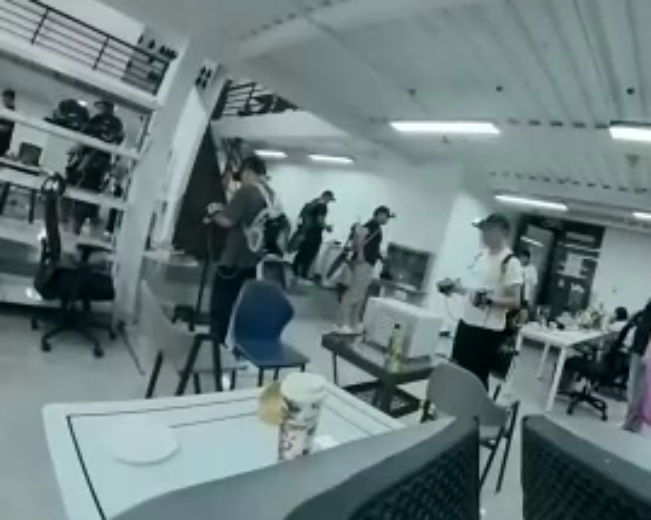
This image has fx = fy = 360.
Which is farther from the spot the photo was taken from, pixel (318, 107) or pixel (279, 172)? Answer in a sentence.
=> Pixel (279, 172) is further away.
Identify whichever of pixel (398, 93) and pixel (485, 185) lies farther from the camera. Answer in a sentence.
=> Pixel (485, 185) is farther.
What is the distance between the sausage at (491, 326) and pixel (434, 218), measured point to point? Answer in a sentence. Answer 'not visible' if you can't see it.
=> not visible
